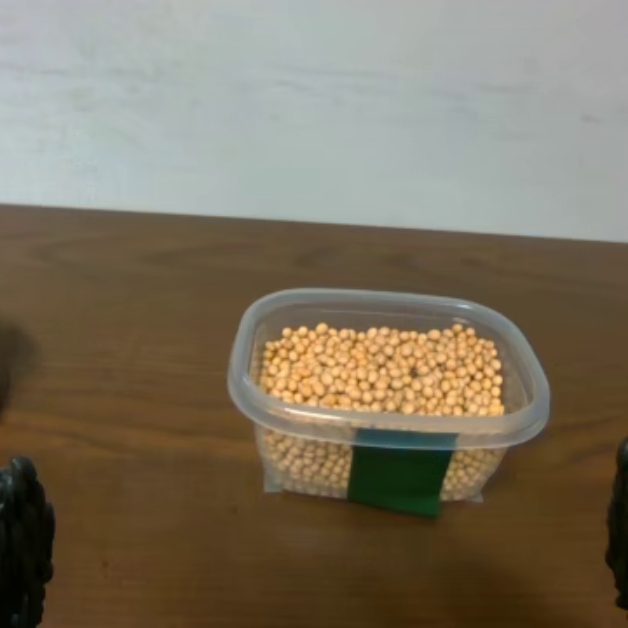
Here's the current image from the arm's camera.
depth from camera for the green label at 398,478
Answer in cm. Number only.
28.1
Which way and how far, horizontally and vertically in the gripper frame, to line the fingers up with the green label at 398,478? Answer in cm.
right 4.0, down 12.2
